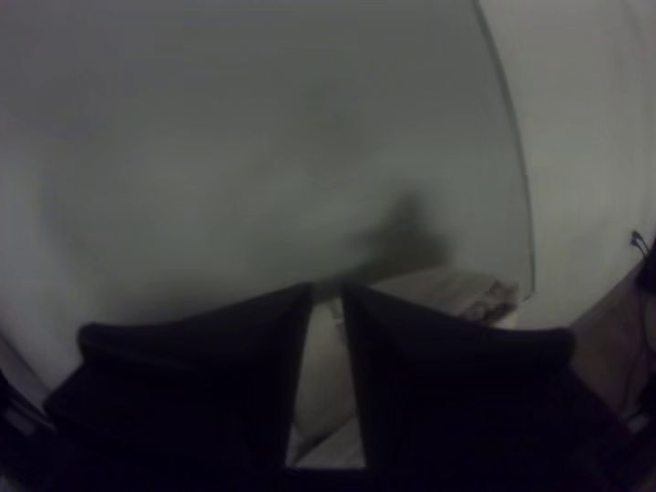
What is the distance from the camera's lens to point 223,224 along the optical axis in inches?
22.21

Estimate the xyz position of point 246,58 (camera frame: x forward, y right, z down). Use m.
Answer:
(0.423, -0.132, -0.295)

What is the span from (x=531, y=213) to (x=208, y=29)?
2.550 feet

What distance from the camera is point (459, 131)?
1.703 feet

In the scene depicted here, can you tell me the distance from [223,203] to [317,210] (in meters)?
0.172

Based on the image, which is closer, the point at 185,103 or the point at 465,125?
the point at 185,103

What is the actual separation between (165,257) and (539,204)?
85.1cm

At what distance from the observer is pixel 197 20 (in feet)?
1.236

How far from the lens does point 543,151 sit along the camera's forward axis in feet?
1.806

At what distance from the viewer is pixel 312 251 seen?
61.3 cm

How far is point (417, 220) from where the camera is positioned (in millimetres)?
605

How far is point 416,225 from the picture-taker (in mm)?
609

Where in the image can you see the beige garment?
(330, 373)

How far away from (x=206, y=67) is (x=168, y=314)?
0.544 metres

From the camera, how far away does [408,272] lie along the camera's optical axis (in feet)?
2.183

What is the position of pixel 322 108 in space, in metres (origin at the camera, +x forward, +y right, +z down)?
(0.479, -0.008, -0.224)

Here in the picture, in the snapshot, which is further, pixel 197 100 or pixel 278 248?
pixel 278 248

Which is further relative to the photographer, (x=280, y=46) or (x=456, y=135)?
(x=456, y=135)
